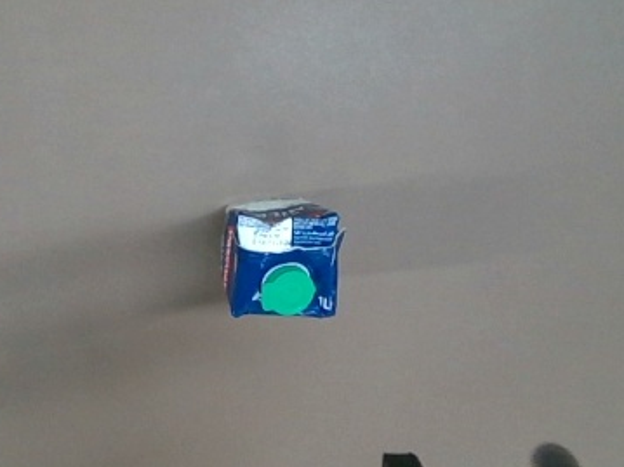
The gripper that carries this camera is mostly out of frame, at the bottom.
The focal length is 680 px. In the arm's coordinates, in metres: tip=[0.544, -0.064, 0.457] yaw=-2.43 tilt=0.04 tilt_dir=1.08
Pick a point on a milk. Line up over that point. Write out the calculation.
Milk: pixel (280, 264)
Going straight down, the gripper lands at: (229, 221)
Gap right in the picture ≈ 0.036 m
Gap up in the picture ≈ -0.001 m
Picture right, in the arm's axes = (cos(yaw), sin(yaw)) = (cos(-2.43), sin(-2.43)) = (-0.757, -0.653)
Picture up, in the arm's axes = (-sin(yaw), cos(yaw)) = (0.653, -0.757)
Move = gap right × picture right + gap up × picture up = 0.036 × (-0.757, -0.653) + (-0.001) × (0.653, -0.757) = (-0.028, -0.023) m
New position = tip + move = (0.544, -0.064) + (-0.028, -0.023) = (0.516, -0.087) m
Length of the move = √((-0.028)² + (-0.023)²) = 0.036 m
Lined up before moving (within 0.02 m)? 0.036 ≥ 0.02, so no
